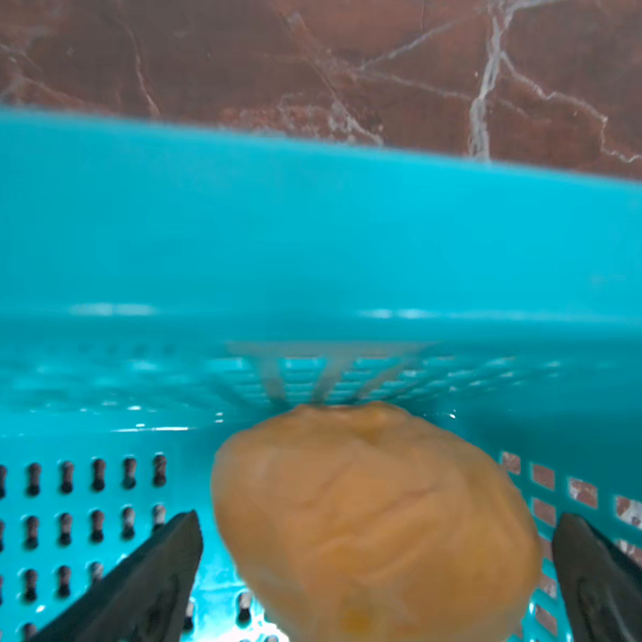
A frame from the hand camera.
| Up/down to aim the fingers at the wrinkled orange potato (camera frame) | up |
